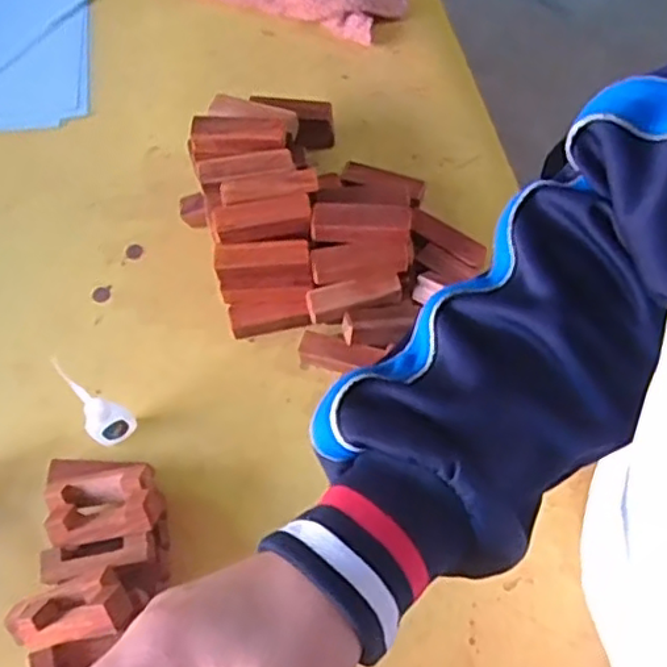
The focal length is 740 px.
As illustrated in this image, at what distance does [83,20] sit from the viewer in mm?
794

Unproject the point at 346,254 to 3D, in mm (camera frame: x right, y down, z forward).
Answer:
(11, -63, 601)

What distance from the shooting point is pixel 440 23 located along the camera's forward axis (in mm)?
783

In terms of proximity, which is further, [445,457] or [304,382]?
[304,382]

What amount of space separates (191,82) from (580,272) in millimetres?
550

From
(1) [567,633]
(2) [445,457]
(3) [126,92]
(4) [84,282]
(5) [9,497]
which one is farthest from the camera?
(3) [126,92]

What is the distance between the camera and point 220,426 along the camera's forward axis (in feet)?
2.003

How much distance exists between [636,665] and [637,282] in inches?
8.23

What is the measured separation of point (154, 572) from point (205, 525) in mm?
51

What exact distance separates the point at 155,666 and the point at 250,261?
1.308ft

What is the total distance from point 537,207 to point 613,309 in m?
0.057

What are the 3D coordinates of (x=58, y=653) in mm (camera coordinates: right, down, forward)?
(-180, 210, 494)

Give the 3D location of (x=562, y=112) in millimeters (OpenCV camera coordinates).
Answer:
(433, -417, 1395)

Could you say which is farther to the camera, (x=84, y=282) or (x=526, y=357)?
(x=84, y=282)

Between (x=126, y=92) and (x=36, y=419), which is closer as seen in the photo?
(x=36, y=419)

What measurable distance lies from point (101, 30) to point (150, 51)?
6.1 cm

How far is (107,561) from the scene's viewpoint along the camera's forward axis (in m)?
0.526

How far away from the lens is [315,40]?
776 mm

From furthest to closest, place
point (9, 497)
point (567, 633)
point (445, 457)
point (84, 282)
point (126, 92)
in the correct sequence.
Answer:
point (126, 92) > point (84, 282) > point (9, 497) > point (567, 633) > point (445, 457)

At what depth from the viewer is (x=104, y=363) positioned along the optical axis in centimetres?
64.2

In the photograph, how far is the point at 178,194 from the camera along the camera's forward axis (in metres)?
0.684

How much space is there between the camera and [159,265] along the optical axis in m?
0.672

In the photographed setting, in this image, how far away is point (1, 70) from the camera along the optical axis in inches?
30.78
